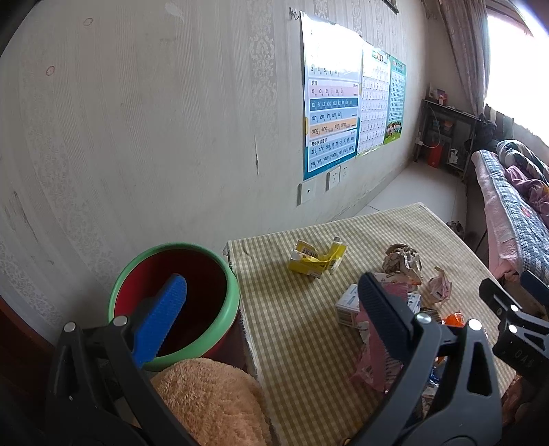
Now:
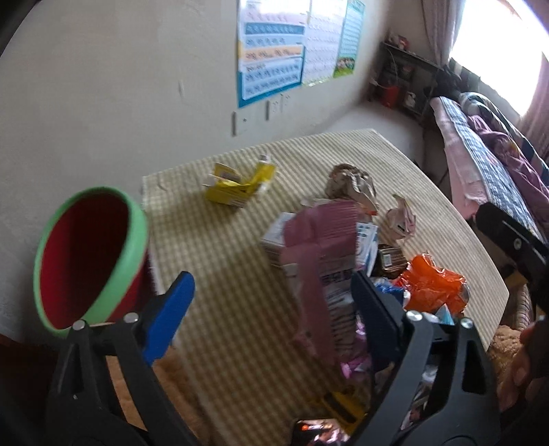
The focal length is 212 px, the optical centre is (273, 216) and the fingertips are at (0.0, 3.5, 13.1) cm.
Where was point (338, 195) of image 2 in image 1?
[393, 270]
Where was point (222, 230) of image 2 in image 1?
[302, 295]
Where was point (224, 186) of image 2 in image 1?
[307, 261]
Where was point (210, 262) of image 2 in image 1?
[292, 319]
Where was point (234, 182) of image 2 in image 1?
[315, 258]
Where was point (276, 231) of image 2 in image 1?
[348, 298]
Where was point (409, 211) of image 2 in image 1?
[446, 280]
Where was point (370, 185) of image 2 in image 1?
[417, 261]
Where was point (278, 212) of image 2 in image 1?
[346, 283]
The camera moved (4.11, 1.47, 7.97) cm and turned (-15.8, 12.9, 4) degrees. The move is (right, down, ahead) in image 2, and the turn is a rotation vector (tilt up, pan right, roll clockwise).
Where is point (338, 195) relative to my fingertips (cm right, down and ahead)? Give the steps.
Same point in image 1: (393, 270)
Lens distortion: too large to triangulate
Estimated depth ~ 26.2 cm
Right of the camera ~ 8.4 cm
Down from the camera ~ -2.6 cm
From the fingertips = (right, down, depth) - fingertips = (8.4, -2.6, 26.2) - (0.0, 3.5, 13.1) = (8.4, -6.1, 13.1) cm
Would closing now pinch that exact spot? no
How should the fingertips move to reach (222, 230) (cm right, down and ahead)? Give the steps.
Same point in image 1: (302, 295)
Lens distortion: too large to triangulate
Estimated depth ~ 26.2 cm
Right of the camera ~ -6.5 cm
Down from the camera ~ 1.8 cm
From the fingertips = (right, down, depth) - fingertips = (-6.5, 1.8, 26.2) - (0.0, 3.5, 13.1) = (-6.5, -1.7, 13.1) cm
Would closing now pinch that exact spot? no
